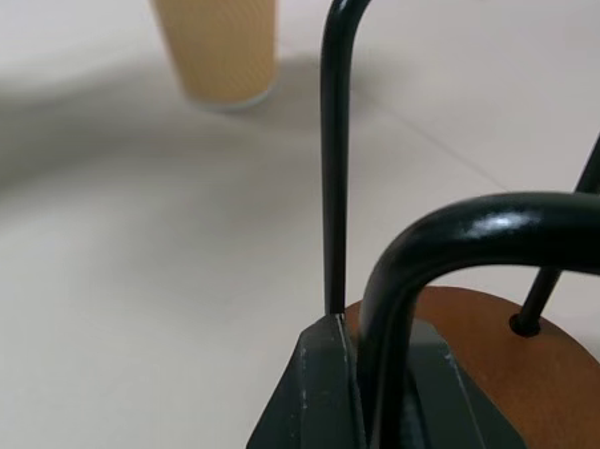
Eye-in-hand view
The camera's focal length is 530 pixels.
Input: Please estimate how far pixel column 330, row 48 lies from pixel column 482, row 207. [m]
Output: ~0.041 m
Input: Which is nearest the camera out of pixel column 350, row 396 and pixel column 409, row 130?
Output: pixel column 350, row 396
Input: What's the range from the camera to pixel column 421, row 435? [m]
Output: ~0.063 m
Input: How far apart are pixel column 350, row 396 and pixel column 354, row 431 in real space, point to point? [m]
Output: ~0.005 m
Input: What's the as-the-crow-flies distance from pixel column 421, row 435 to pixel column 409, row 130? [m]
Output: ~0.243 m
